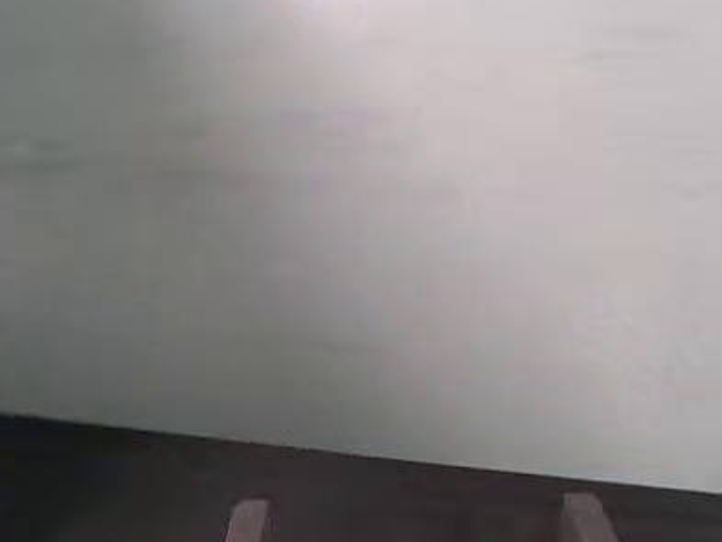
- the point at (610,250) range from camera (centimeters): 71
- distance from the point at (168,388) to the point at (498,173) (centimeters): 48
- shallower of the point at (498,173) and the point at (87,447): point at (87,447)
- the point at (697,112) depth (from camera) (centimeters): 65
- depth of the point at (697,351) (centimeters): 72
